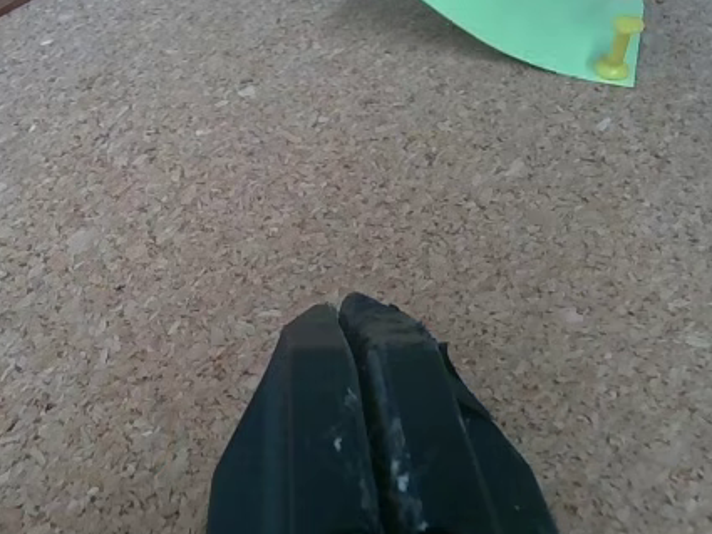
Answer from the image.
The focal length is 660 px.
Question: Estimate the distance between the camera and the yellow pushpin at 619,44.
Answer: Approx. 15.5cm

Question: What's the range from the camera to the spot at pixel 508,179?
Answer: Approx. 13.4cm

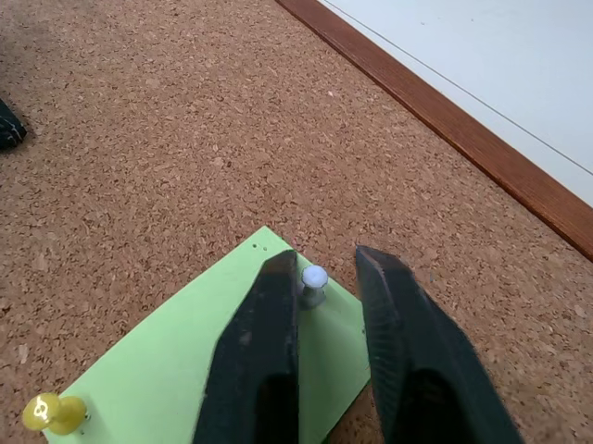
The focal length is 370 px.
Question: Estimate the distance between the camera and the green note at 175,371.
Answer: Approx. 8.9cm

Question: What's the range from the camera to the spot at pixel 176,89?
Answer: Approx. 15.0cm

